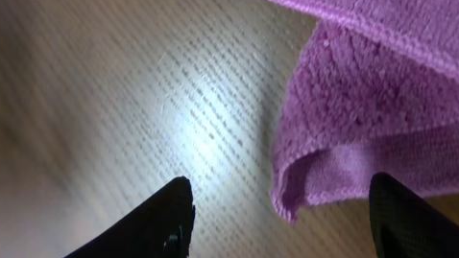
Query: Quick sanity check: is the purple cloth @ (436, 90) closer than 8 cm to the end effector tips?
Result: Yes.
